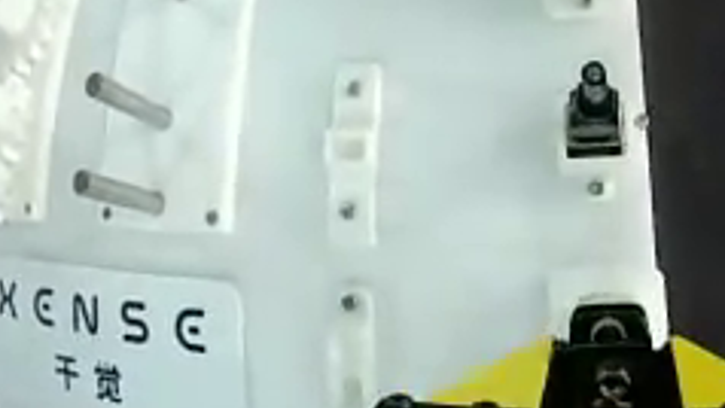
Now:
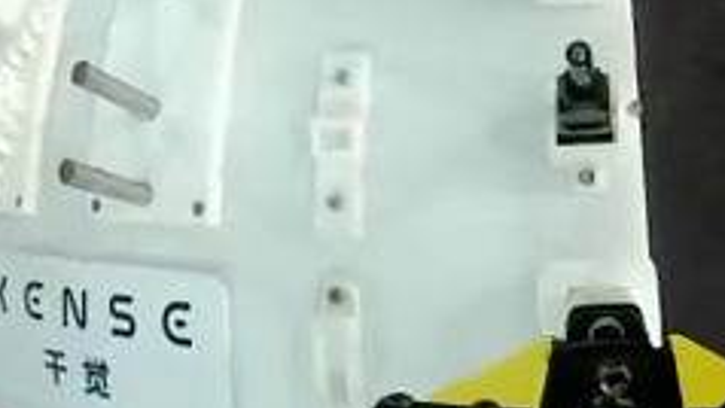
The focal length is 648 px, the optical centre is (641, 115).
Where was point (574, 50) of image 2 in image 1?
[589, 70]
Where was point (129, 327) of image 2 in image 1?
[141, 333]
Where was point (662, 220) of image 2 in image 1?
[669, 228]
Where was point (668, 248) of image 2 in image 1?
[675, 255]
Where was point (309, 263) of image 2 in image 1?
[322, 270]
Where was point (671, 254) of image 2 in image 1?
[678, 261]
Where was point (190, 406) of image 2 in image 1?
out of view
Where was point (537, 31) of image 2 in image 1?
[546, 46]
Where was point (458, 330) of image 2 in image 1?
[470, 336]
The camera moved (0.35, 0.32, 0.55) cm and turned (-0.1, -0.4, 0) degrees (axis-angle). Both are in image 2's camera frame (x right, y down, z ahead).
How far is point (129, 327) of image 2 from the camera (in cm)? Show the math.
Same point in image 1: (141, 333)
Lens distortion: too large to triangulate
Estimated depth ~ 16.1 cm
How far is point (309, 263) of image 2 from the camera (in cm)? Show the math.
Same point in image 1: (322, 270)
Lens distortion: too large to triangulate
Estimated depth ~ 17.8 cm
